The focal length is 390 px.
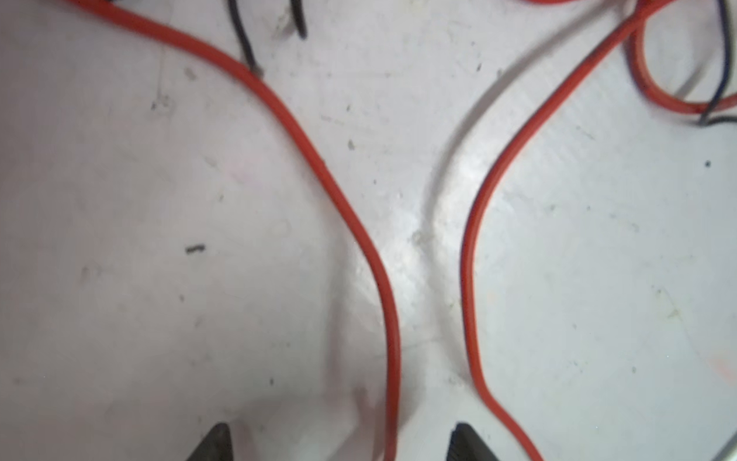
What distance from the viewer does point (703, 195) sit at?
127 millimetres

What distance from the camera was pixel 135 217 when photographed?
0.085 metres

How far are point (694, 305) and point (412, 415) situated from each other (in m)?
0.098

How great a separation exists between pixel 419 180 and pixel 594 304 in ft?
0.220

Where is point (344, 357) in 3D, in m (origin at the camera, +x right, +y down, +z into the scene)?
(-0.007, 0.031, 0.104)

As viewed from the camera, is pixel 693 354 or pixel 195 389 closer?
pixel 195 389

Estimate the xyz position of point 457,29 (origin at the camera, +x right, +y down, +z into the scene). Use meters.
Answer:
(0.021, -0.046, 0.097)

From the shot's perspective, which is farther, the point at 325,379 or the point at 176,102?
the point at 325,379

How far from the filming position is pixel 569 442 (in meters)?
0.131

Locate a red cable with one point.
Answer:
[381, 274]

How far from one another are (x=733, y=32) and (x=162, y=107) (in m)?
0.155

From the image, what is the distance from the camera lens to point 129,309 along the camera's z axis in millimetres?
88

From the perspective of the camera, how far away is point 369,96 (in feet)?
0.308

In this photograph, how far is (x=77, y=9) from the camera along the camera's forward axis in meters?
0.075

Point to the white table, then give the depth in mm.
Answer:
(19, 246), 79 mm

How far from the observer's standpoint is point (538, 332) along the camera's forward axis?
12.0cm

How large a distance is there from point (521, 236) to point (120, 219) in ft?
0.333

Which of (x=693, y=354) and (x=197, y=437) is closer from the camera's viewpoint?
(x=197, y=437)

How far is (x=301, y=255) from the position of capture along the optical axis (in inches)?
3.79
